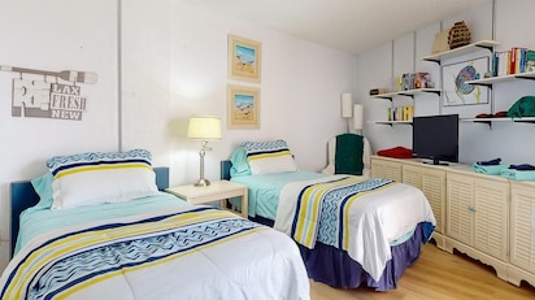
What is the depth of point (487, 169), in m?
2.803
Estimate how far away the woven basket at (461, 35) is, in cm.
331.8
